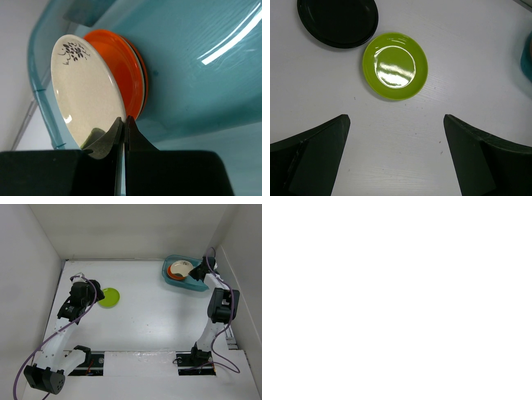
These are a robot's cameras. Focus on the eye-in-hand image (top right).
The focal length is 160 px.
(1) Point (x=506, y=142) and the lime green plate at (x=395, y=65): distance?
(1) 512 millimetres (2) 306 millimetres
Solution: 2
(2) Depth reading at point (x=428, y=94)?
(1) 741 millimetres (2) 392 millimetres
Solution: 2
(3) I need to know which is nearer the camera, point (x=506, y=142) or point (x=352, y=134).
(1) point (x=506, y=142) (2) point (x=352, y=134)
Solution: 1
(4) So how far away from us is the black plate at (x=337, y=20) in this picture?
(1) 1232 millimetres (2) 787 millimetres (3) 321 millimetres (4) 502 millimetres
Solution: 3
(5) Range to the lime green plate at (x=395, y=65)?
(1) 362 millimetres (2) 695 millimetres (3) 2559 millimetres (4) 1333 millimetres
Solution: 1
